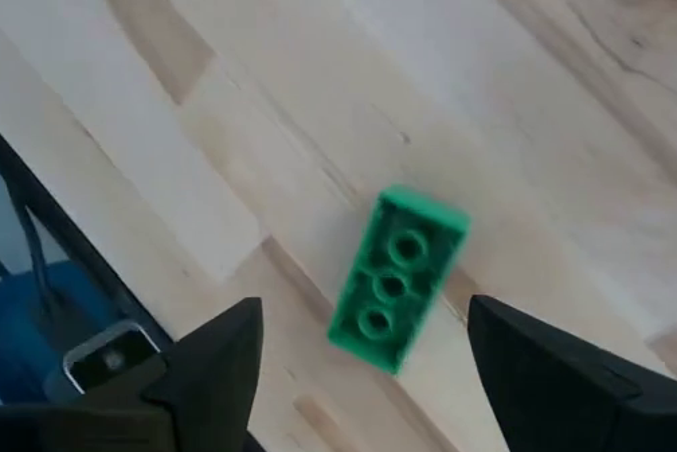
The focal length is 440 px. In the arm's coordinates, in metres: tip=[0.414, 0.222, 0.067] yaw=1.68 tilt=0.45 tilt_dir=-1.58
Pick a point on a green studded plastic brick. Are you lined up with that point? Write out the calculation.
Green studded plastic brick: at (415, 236)
Going straight down, the gripper lands at: (418, 258)
Error right in the picture ≈ -0.001 m
Error up in the picture ≈ 0.007 m
Picture right, in the arm's axes = (cos(yaw), sin(yaw)) = (cos(1.68), sin(1.68)) = (-0.109, 0.994)
Picture up, in the arm's axes = (-sin(yaw), cos(yaw)) = (-0.994, -0.109)
Move = error right × picture right + error up × picture up = -0.001 × (-0.109, 0.994) + 0.007 × (-0.994, -0.109) = (-0.007, -0.002) m
New position = tip + move = (0.414, 0.222) + (-0.007, -0.002) = (0.407, 0.220) m
Length of the move = √((-0.007)² + (-0.002)²) = 0.007 m
Lined up (within 0.02 m)? 0.007 < 0.02, so yes
